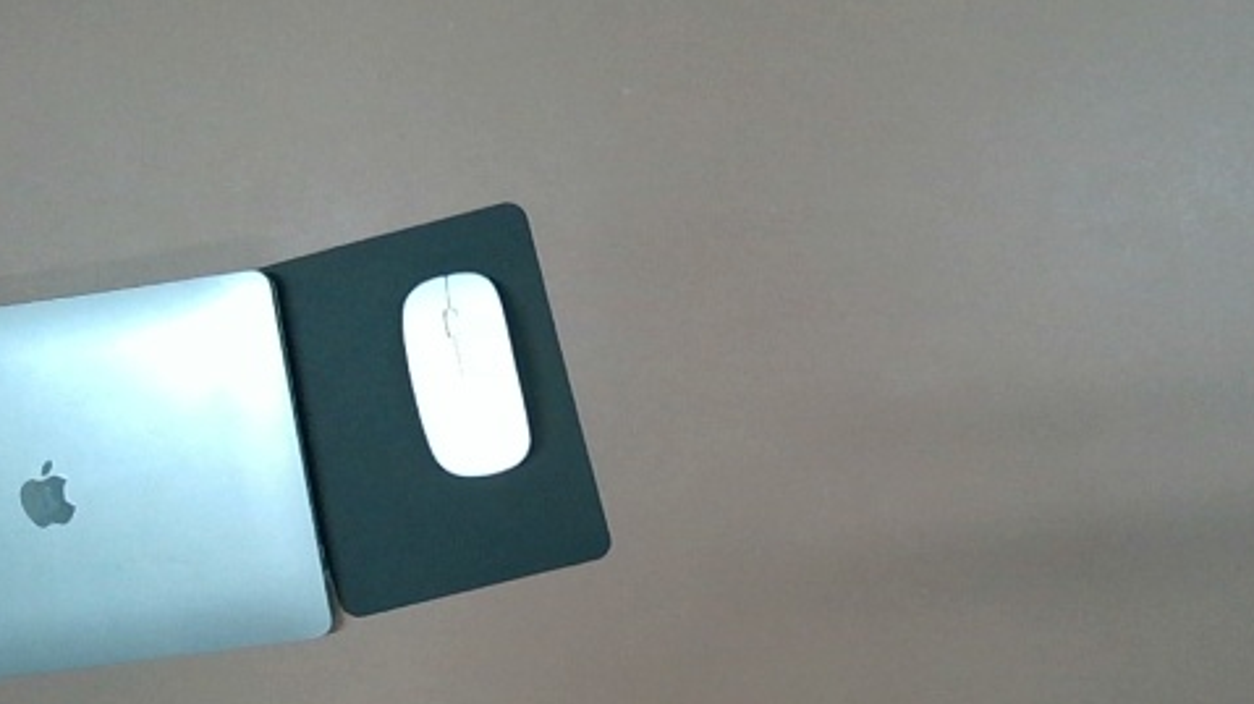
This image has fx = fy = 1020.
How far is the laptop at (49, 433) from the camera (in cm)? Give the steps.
Real span ≈ 21.1 cm
Opposite edges: (32, 303), (81, 666)
Span in pixels = sqrt((81 - 32)^2 + (666 - 303)^2) = 366 px
Distance = focal length * real span / span in pixels = 1020 * 21.1 / 366 = 58.8 cm
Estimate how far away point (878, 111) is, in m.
0.559
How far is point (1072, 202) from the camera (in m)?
0.564
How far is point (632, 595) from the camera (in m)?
0.591
